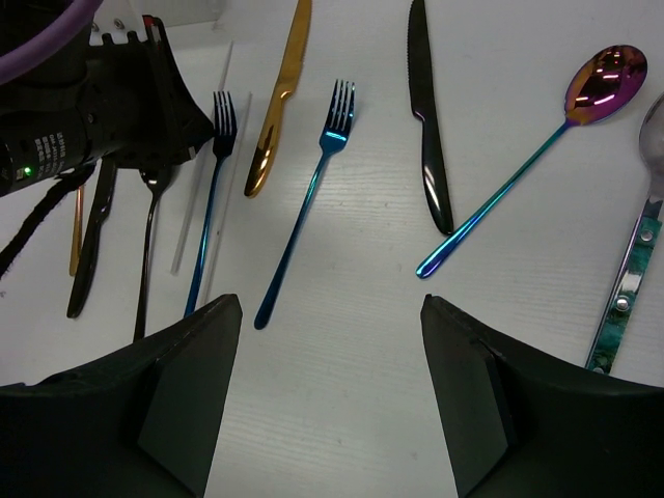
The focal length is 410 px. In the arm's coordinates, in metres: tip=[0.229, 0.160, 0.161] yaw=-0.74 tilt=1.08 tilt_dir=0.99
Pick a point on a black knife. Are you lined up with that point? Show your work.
Black knife: pixel (420, 72)
Going straight down, the gripper lands at: (396, 318)
Offset right in the image ≈ 0.027 m
Offset up in the image ≈ 0.194 m
Image right, in the arm's axes = (cos(yaw), sin(yaw)) = (cos(-0.74), sin(-0.74)) = (0.738, -0.674)
Image up, in the arm's axes = (-sin(yaw), cos(yaw)) = (0.674, 0.738)
Move = offset right × image right + offset up × image up = 0.027 × (0.738, -0.674) + 0.194 × (0.674, 0.738) = (0.151, 0.125) m
Goal = tip + move = (0.229, 0.160) + (0.151, 0.125) = (0.380, 0.285) m
Distance to move = √(0.151² + 0.125²) = 0.196 m
Lined up (within 0.02 m)? 0.196 ≥ 0.02, so no
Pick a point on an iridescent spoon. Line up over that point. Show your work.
Iridescent spoon: pixel (612, 77)
Going straight down, the gripper lands at: (396, 318)
Offset right in the image ≈ 0.150 m
Offset up in the image ≈ 0.153 m
Image right, in the arm's axes = (cos(yaw), sin(yaw)) = (cos(-0.74), sin(-0.74)) = (0.738, -0.674)
Image up, in the arm's axes = (-sin(yaw), cos(yaw)) = (0.674, 0.738)
Move = offset right × image right + offset up × image up = 0.150 × (0.738, -0.674) + 0.153 × (0.674, 0.738) = (0.214, 0.012) m
Goal = tip + move = (0.229, 0.160) + (0.214, 0.012) = (0.443, 0.172) m
Distance to move = √(0.214² + 0.012²) = 0.214 m
Lined up already (within 0.02 m)? 0.214 ≥ 0.02, so no
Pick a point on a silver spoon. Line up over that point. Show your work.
Silver spoon: pixel (618, 308)
Going straight down, the gripper lands at: (396, 318)
Offset right in the image ≈ 0.141 m
Offset up in the image ≈ 0.004 m
Image right, in the arm's axes = (cos(yaw), sin(yaw)) = (cos(-0.74), sin(-0.74)) = (0.738, -0.674)
Image up, in the arm's axes = (-sin(yaw), cos(yaw)) = (0.674, 0.738)
Move = offset right × image right + offset up × image up = 0.141 × (0.738, -0.674) + 0.004 × (0.674, 0.738) = (0.107, -0.092) m
Goal = tip + move = (0.229, 0.160) + (0.107, -0.092) = (0.336, 0.068) m
Distance to move = √(0.107² + (-0.092)²) = 0.141 m
Lined up already (within 0.02 m)? 0.141 ≥ 0.02, so no
